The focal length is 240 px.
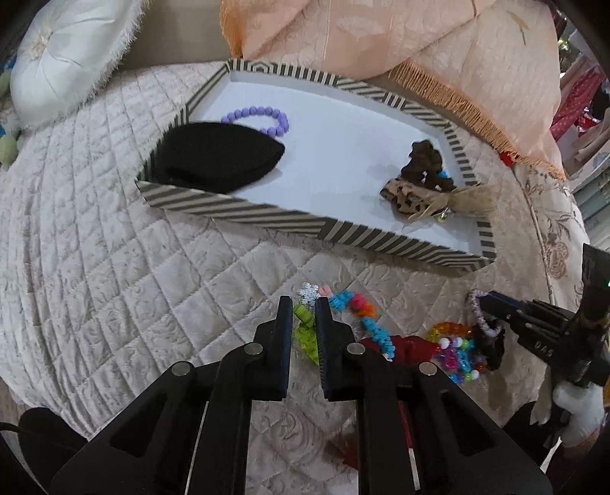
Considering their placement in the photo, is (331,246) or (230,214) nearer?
(230,214)

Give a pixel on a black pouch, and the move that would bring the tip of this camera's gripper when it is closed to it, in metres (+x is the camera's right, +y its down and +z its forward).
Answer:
(217, 156), offset (-0.062, -0.104, 0.027)

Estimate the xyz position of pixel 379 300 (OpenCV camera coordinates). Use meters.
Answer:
(0.061, 0.040, 0.175)

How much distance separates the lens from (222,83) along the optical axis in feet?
0.76

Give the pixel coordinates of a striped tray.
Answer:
(244, 211)

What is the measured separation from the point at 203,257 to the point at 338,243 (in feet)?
0.35

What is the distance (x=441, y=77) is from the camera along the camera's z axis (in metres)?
0.27

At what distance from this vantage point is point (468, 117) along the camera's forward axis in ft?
1.09

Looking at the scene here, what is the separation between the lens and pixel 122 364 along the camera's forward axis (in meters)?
0.11

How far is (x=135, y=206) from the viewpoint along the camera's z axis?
0.548ft

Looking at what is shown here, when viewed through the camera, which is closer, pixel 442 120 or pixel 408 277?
pixel 408 277

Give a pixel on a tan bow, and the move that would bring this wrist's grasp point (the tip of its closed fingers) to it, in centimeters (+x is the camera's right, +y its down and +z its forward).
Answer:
(439, 200), offset (13.0, -8.1, 6.2)

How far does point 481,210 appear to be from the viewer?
18.8cm

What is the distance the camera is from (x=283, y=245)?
17.9cm

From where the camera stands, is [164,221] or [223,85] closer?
[164,221]

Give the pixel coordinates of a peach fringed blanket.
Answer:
(439, 46)

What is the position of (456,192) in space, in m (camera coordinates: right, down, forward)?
(0.153, -0.057, 0.191)

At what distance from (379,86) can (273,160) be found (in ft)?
1.01

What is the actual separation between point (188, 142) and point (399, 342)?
20.8cm

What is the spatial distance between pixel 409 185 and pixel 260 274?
147 millimetres

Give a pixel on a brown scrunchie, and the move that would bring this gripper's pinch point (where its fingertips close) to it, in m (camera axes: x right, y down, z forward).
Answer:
[423,162], offset (0.120, -0.121, 0.068)

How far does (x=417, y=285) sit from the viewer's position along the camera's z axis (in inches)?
7.35

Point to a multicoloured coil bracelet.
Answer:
(343, 316)
